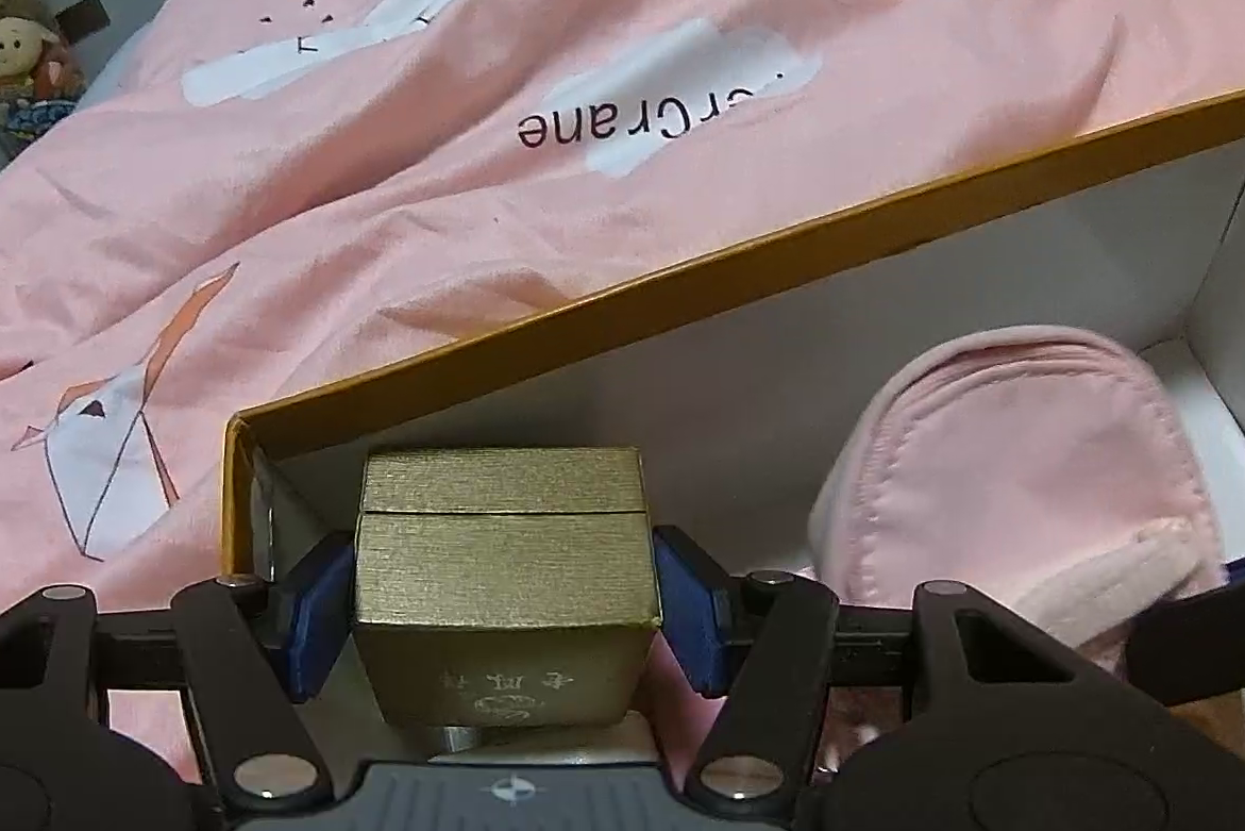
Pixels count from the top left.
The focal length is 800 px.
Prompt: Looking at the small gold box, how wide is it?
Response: 4.7 centimetres

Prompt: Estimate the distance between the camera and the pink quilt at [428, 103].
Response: 32.0 centimetres

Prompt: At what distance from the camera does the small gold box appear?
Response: 12.3 centimetres

